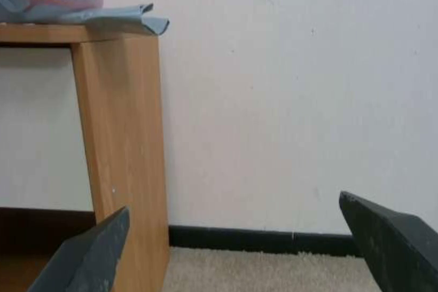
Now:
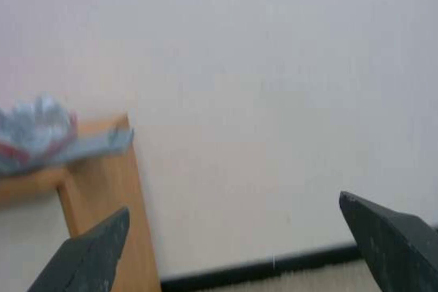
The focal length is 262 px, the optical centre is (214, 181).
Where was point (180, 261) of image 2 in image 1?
[192, 211]
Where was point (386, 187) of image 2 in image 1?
[430, 182]
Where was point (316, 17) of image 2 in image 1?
out of view
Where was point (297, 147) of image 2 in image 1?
[338, 112]
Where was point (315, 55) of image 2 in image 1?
[378, 6]
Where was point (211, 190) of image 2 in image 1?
[236, 140]
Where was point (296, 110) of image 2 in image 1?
[345, 69]
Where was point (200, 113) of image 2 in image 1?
[236, 48]
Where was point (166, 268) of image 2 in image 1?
[176, 212]
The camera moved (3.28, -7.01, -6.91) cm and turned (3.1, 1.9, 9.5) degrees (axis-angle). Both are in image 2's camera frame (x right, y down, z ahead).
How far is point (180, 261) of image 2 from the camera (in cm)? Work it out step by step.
Same point in image 1: (192, 211)
Lens distortion: small, but non-square pixels can throw off triangulation
Estimated depth ≈ 81.9 cm
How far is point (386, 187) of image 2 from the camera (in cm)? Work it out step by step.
Same point in image 1: (430, 182)
Lens distortion: small
Corrected for the turn = (430, 182) rotated by (-3.1, -1.9, -9.5) degrees = (414, 162)
Shift in x = 414 - 386 = 28 px
Pixels from centre = 414 - 214 = 200 px
Depth = (focal length * move right - pixels from centre * move ahead) / shift = (262 * 3.28 - 200 * (-6.91)) / 28 = (859.36 - (-1382)) / 28 = 2241.36 / 28 = 80.0 cm
